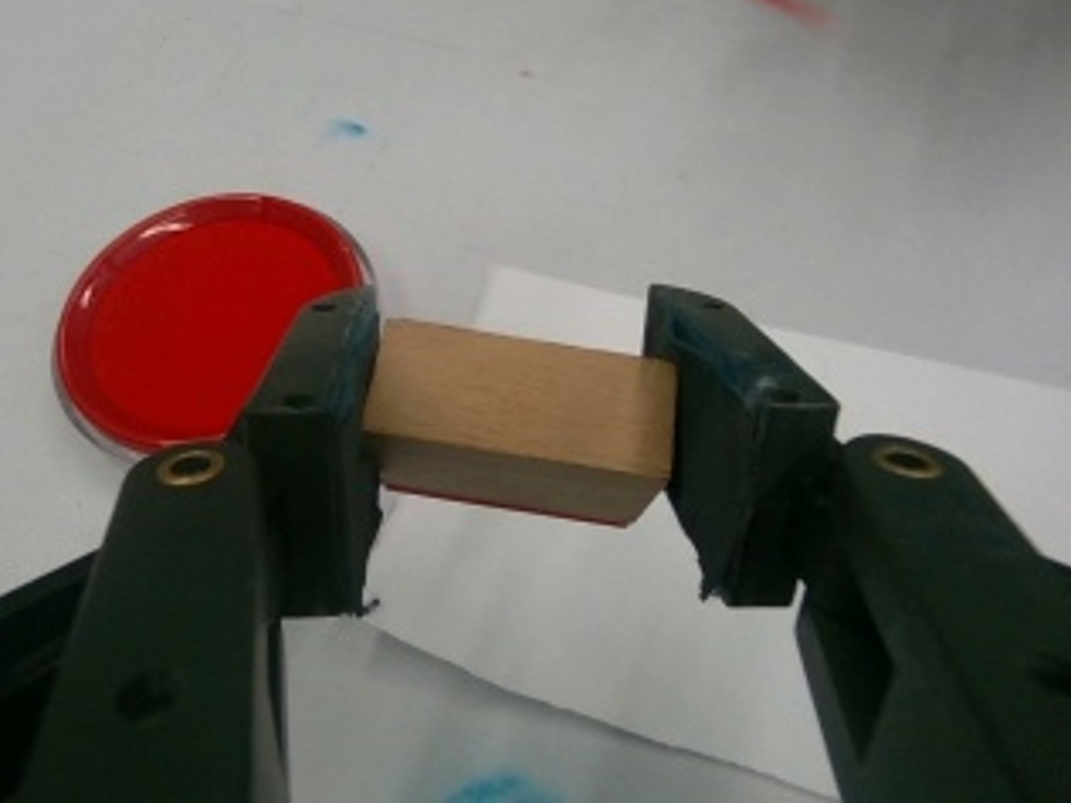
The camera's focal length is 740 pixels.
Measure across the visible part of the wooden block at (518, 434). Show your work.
Actual span ≈ 2.3 cm
Edges: (506, 508), (533, 344)
Apparent span = √((533 − 506)² + (508 − 344)²) = 166 px
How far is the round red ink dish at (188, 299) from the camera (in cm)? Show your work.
Actual span ≈ 7.6 cm
Edges: (83, 424), (299, 204)
Apparent span = √((299 − 83)² + (424 − 204)²) = 308 px
Depth = focal length × actual span / apparent span = 740 × 7.6 / 308 = 18.3 cm
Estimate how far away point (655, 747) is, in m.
0.141
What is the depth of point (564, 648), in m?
0.149
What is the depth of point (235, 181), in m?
0.219
